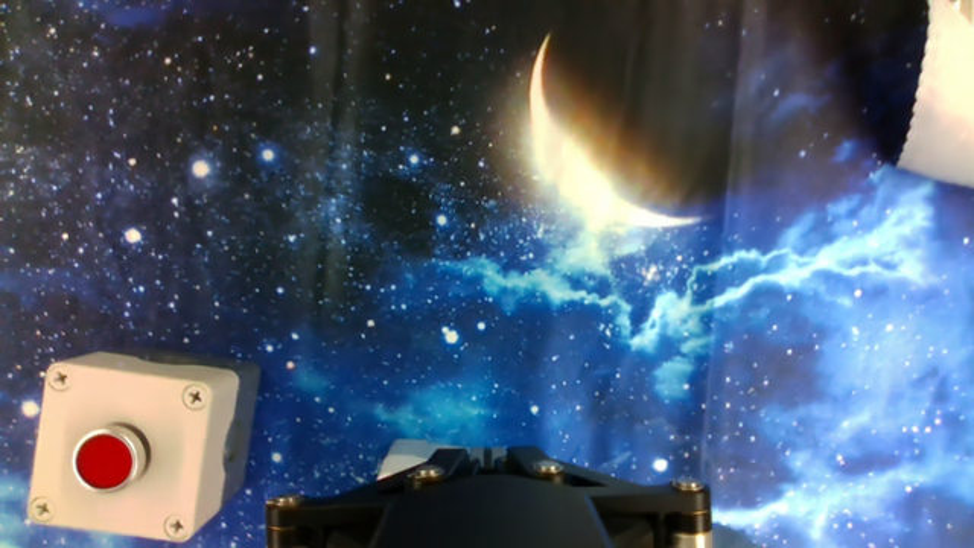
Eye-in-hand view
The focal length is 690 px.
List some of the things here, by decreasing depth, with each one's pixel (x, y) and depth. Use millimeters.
1. white plastic object: [404, 454], 378 mm
2. white box with red button: [149, 445], 312 mm

